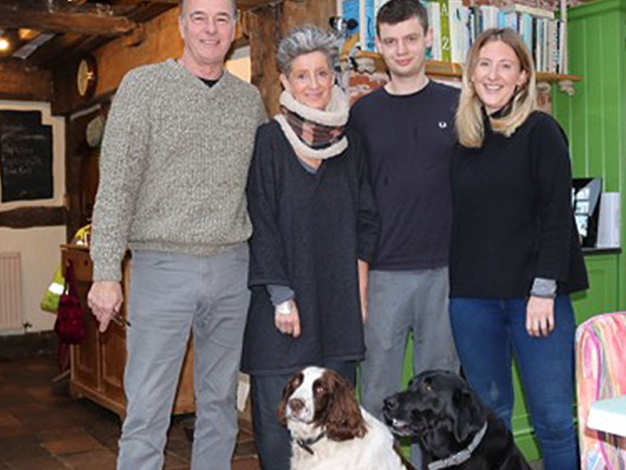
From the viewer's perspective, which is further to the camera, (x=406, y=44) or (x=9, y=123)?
(x=9, y=123)

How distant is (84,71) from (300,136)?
181 inches

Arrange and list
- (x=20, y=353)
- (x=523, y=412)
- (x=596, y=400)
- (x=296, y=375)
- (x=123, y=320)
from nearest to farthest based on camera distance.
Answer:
(x=596, y=400) → (x=296, y=375) → (x=523, y=412) → (x=123, y=320) → (x=20, y=353)

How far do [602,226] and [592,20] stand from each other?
3.46ft

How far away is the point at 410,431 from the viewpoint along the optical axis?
2.34 m

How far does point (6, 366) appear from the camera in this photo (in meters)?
6.64

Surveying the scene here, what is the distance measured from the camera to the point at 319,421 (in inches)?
95.8

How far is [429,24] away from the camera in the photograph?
151 inches

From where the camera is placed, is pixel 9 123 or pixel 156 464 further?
pixel 9 123

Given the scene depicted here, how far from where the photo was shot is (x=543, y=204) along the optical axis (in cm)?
249

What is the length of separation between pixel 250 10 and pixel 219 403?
2.15 m

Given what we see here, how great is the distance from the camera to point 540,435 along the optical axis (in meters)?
2.60

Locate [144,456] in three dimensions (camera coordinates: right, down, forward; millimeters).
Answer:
(-493, 648, 2536)

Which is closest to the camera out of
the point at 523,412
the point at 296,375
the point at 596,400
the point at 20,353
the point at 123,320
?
the point at 596,400

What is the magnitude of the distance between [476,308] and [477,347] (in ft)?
0.40

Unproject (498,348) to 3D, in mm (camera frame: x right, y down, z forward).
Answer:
(559, 342, 2635)

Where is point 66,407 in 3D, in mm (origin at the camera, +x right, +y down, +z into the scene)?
(-1452, 1016, 5114)

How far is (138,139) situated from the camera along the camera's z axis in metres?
2.47

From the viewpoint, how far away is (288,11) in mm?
3957

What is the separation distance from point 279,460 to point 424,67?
4.46 feet

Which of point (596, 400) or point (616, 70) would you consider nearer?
point (596, 400)

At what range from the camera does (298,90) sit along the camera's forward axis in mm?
2591

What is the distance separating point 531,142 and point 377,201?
53 cm
